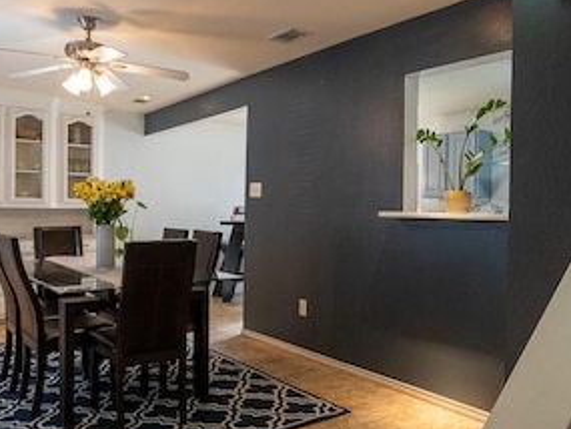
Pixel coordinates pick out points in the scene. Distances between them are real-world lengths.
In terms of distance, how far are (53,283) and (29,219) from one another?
10.1 feet

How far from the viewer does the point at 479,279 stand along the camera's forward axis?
3.10 meters

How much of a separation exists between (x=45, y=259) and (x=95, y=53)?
1.94 meters

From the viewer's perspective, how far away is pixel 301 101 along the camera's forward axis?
4.41m

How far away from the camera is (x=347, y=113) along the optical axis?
3.98m

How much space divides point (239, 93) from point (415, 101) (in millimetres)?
2017

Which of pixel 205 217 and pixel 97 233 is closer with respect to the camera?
pixel 97 233

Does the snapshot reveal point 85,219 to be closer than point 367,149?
No

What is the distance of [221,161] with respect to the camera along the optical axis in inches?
292

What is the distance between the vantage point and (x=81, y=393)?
3424 millimetres

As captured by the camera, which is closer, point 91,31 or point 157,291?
point 157,291

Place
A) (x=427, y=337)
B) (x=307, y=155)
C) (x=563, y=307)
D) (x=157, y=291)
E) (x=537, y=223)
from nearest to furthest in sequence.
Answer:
(x=563, y=307), (x=537, y=223), (x=157, y=291), (x=427, y=337), (x=307, y=155)

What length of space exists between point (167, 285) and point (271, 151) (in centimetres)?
218

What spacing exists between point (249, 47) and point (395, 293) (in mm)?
2078

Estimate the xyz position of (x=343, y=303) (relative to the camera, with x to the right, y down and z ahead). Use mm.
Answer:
(422, 657, 3989)

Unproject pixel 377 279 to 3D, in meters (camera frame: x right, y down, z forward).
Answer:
(0.62, 0.45, 3.72)

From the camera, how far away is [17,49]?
416 centimetres

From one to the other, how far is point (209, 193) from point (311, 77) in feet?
10.9

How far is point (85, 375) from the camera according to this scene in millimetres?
3704

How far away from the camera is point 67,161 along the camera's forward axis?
6038mm

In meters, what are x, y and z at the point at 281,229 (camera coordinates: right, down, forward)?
(-0.03, 0.14, 4.62)

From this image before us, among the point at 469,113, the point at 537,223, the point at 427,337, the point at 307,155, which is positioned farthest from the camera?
the point at 469,113

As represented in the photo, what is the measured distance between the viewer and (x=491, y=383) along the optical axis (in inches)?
119
